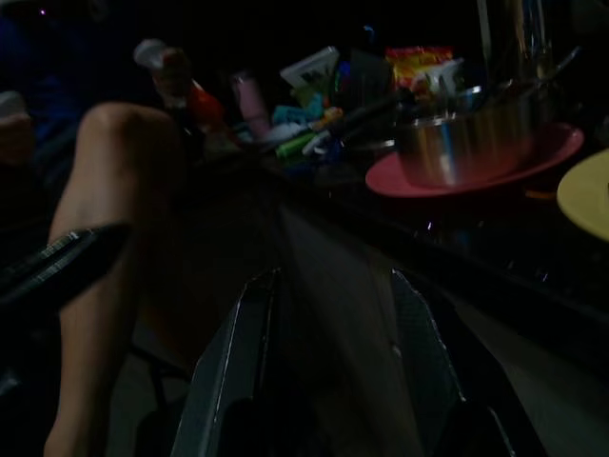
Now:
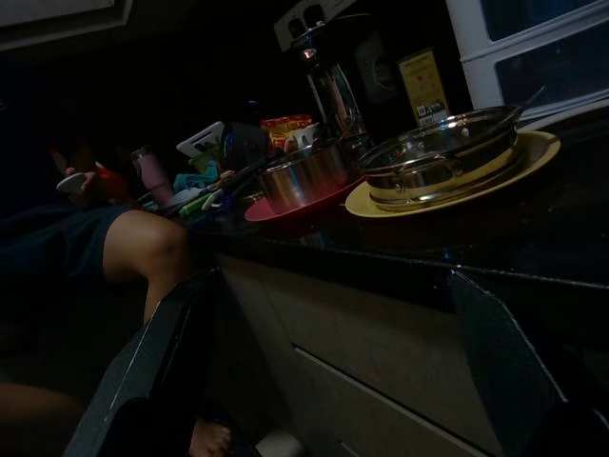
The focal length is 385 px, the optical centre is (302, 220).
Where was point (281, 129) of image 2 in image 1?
[410, 63]
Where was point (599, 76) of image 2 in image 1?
out of view
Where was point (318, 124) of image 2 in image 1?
[463, 61]
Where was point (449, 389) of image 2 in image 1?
out of view
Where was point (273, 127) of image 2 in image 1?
[400, 59]
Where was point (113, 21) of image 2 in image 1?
out of view
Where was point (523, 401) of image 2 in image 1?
on the gripper
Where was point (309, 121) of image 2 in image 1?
[449, 56]
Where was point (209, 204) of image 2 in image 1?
[312, 148]
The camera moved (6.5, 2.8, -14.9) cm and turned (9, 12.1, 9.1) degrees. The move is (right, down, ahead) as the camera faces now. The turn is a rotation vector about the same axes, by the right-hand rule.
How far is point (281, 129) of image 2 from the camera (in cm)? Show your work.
Same point in image 1: (410, 63)
Lens distortion: small
Corrected for the turn = (410, 63) rotated by (-9, -12.1, -9.1) degrees = (304, 126)
Parallax in x = 304 - 281 = 23 px
Pixels from centre = 304 - 302 = 2 px
Depth = (focal length × move right - pixels from centre × move ahead) / parallax = (385 × 6.5 - 2 × (-14.9)) / 23 = (2502.5 - (-29.8)) / 23 = 2532.3 / 23 = 110.1 cm
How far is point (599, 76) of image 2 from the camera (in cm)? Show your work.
Same point in image 1: out of view, so can't triangulate
Depth ≈ 45.7 cm
